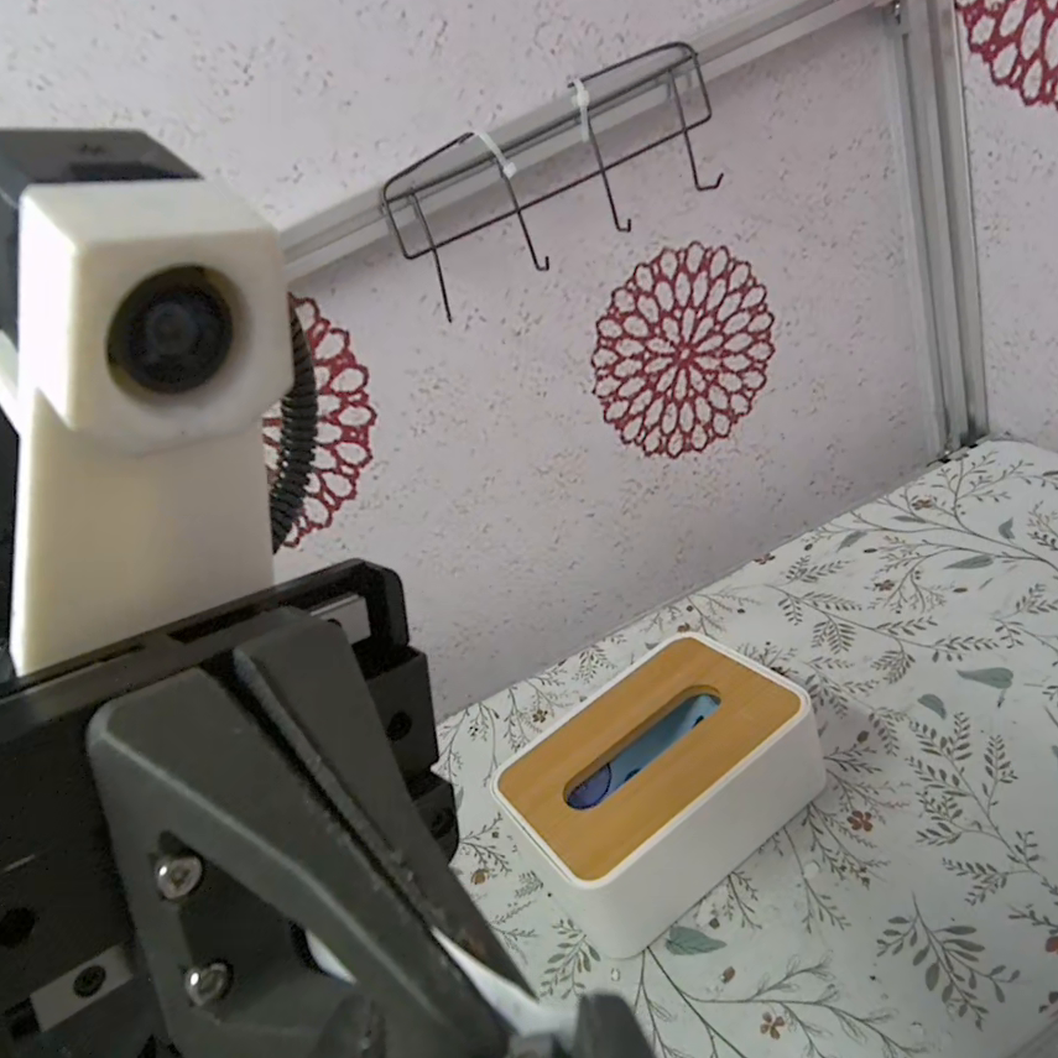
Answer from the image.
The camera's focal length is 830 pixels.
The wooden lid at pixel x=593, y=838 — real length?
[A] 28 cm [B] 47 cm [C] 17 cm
C

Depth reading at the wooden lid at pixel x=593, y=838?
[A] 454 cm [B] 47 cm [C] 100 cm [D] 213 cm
B

